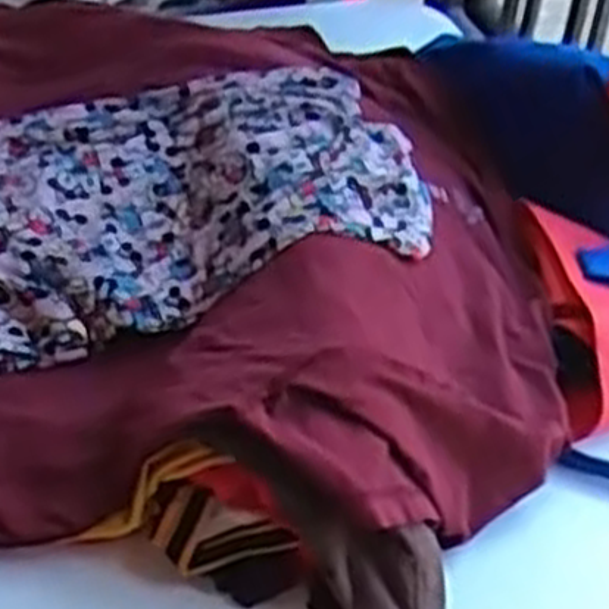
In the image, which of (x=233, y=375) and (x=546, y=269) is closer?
(x=233, y=375)

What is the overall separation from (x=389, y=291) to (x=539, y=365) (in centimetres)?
10.8

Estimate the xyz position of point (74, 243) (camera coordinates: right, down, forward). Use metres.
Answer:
(-0.153, -0.041, 0.772)

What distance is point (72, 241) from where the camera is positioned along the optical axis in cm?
77.5

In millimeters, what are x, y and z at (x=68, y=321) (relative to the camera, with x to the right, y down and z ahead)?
(-145, 10, 714)

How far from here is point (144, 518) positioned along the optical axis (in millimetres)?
647

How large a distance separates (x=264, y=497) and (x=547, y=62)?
1.454ft

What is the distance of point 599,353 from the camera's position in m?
0.764

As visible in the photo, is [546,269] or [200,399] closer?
[200,399]

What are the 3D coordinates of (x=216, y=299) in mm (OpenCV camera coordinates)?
(-55, -3, 735)

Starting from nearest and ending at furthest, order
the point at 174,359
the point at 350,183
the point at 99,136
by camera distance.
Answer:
the point at 174,359, the point at 350,183, the point at 99,136

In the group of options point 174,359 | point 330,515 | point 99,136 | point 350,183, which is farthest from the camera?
point 99,136

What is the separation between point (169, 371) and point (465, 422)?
0.169m

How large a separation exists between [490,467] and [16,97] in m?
0.488

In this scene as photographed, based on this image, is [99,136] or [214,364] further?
[99,136]

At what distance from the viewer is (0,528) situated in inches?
24.76

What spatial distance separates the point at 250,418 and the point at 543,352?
0.245 metres

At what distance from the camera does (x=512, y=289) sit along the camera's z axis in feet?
2.641

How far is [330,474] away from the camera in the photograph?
60.9cm

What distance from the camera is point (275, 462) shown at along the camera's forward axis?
61.2 centimetres

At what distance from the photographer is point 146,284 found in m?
0.746

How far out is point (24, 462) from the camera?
652mm

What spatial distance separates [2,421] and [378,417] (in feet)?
0.709
